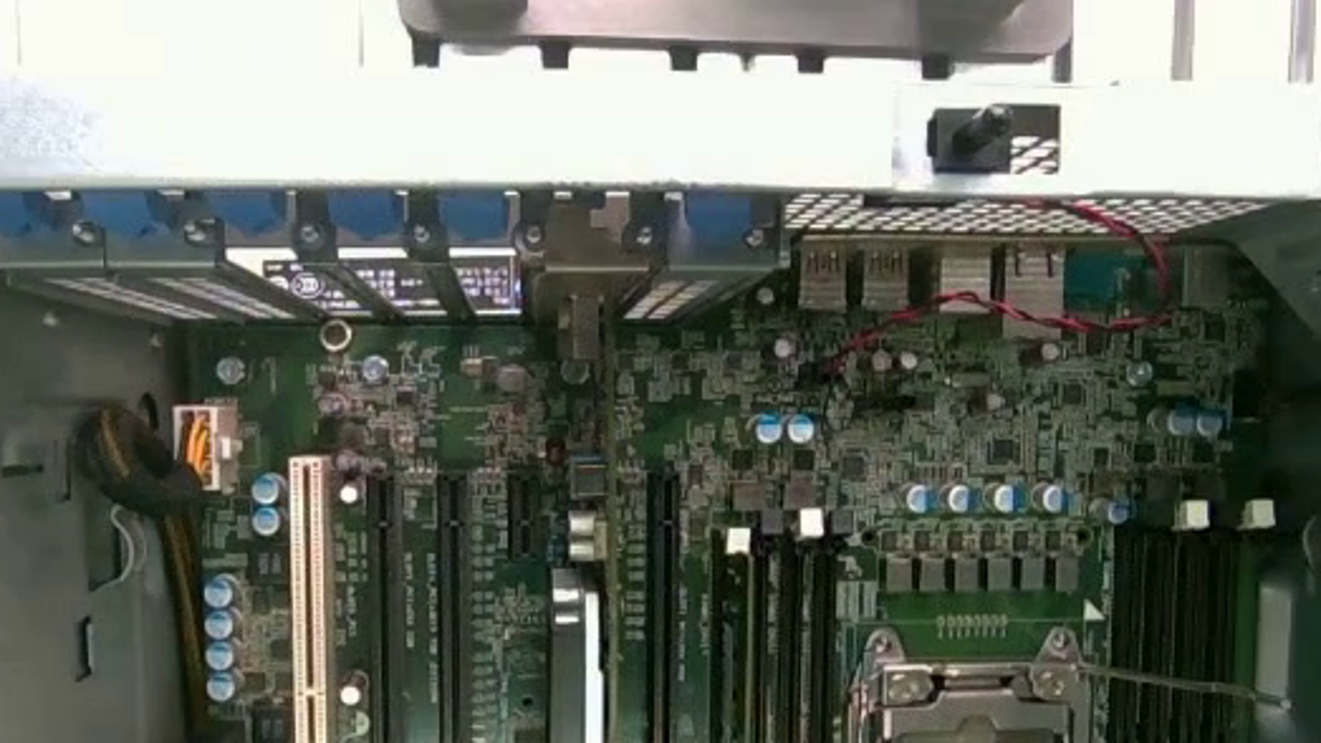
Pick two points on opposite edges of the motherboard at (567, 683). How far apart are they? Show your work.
True span ≈ 26.6 cm
Opposite edges: (241, 722), (1112, 620)
Span in pixels = √((1112 - 241)² + (722 - 620)²) = 877 px
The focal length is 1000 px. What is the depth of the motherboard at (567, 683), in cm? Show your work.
Depth = focal length · true span / span in pixels = 1000 · 26.6 / 877 = 30.3 cm
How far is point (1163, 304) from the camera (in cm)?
29.7
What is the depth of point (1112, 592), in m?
0.304
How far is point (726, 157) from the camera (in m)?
0.142
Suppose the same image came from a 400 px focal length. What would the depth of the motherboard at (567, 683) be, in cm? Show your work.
Depth = focal length · true span / span in pixels = 400 · 26.6 / 877 = 12.1 cm
